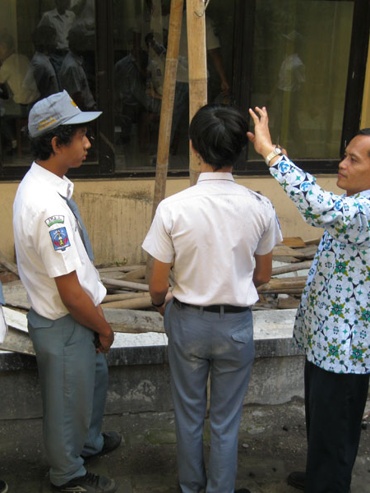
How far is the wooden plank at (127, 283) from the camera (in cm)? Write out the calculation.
Edges: (102, 281), (148, 288)
Real span ≈ 37.6 cm
Span in pixels = √((148 − 102)² + (288 − 281)²) = 47 px
Focal length ≈ 530 px
Depth = focal length × real span / span in pixels = 530 × 37.6 / 47 = 424.0 cm
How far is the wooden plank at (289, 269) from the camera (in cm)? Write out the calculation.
Edges: (272, 271), (311, 263)
Real span ≈ 33.7 cm
Span in pixels = √((311 − 272)² + (271 − 263)²) = 40 px
Depth = focal length × real span / span in pixels = 530 × 33.7 / 40 = 446.5 cm
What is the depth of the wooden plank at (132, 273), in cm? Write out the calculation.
Edges: (122, 278), (145, 269)
Real span ≈ 21.8 cm
Span in pixels = √((145 − 122)² + (278 − 269)²) = 25 px
Depth = focal length × real span / span in pixels = 530 × 21.8 / 25 = 462.2 cm
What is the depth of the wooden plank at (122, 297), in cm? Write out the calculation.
Edges: (103, 300), (145, 293)
Real span ≈ 32.7 cm
Span in pixels = √((145 − 103)² + (300 − 293)²) = 43 px
Depth = focal length × real span / span in pixels = 530 × 32.7 / 43 = 403.0 cm
